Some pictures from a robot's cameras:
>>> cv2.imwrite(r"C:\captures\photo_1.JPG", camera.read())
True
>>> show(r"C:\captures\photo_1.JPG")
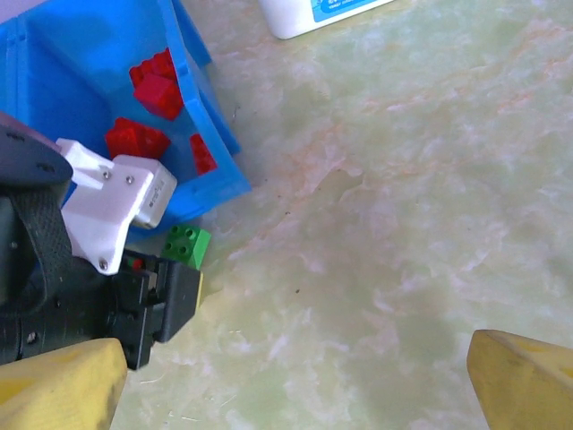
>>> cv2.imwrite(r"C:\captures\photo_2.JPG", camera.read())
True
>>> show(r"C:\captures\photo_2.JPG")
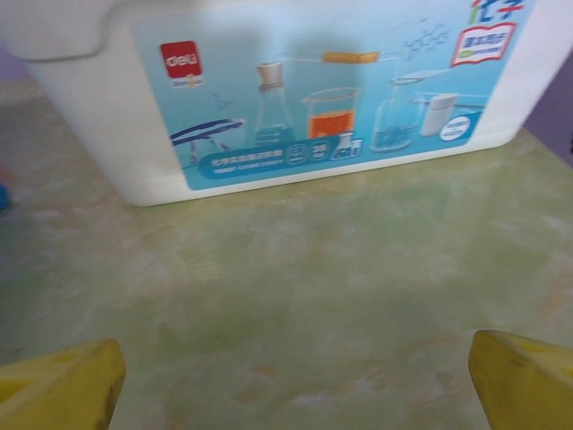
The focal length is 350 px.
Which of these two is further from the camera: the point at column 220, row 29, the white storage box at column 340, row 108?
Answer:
the white storage box at column 340, row 108
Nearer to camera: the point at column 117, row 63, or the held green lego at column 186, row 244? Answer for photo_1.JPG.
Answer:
the held green lego at column 186, row 244
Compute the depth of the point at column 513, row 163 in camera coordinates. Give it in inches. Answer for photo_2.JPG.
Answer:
9.4 inches
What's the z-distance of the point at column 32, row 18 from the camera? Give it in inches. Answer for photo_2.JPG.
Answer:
5.0 inches
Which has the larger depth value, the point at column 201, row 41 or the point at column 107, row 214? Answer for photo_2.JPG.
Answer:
the point at column 107, row 214
